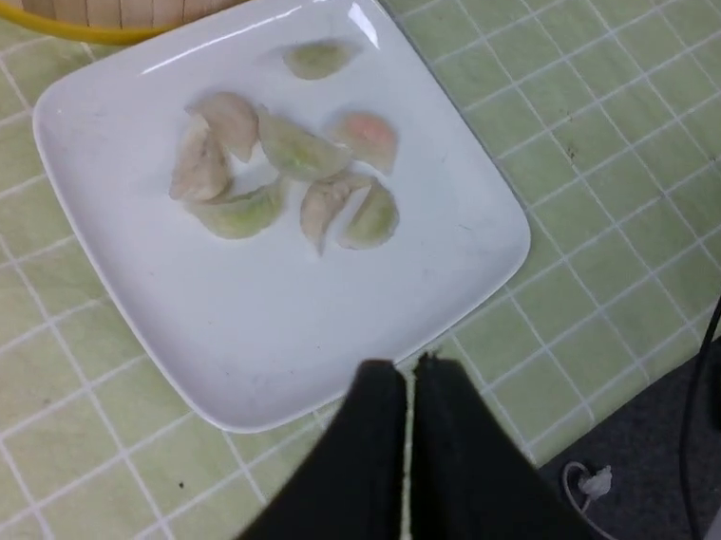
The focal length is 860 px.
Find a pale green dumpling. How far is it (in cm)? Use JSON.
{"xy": [236, 215], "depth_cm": 48.9}
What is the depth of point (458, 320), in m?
0.503
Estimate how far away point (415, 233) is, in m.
0.524
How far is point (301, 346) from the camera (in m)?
0.480
